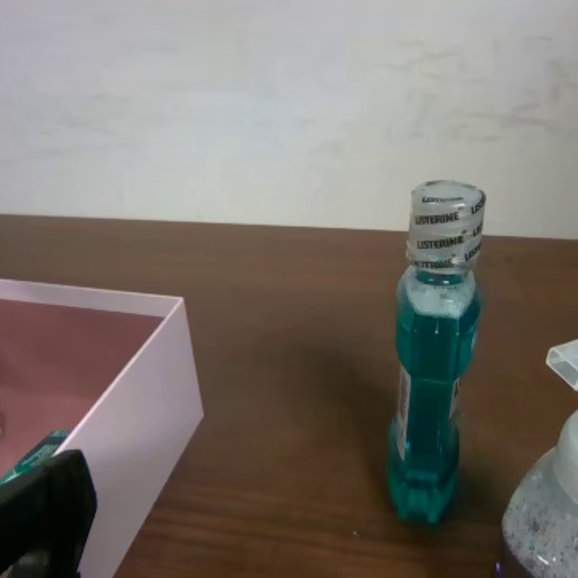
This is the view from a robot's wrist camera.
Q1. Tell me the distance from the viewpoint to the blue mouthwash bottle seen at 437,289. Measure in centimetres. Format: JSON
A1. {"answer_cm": 21.7}

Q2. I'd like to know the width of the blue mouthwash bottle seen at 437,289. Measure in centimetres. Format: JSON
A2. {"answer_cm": 3.2}

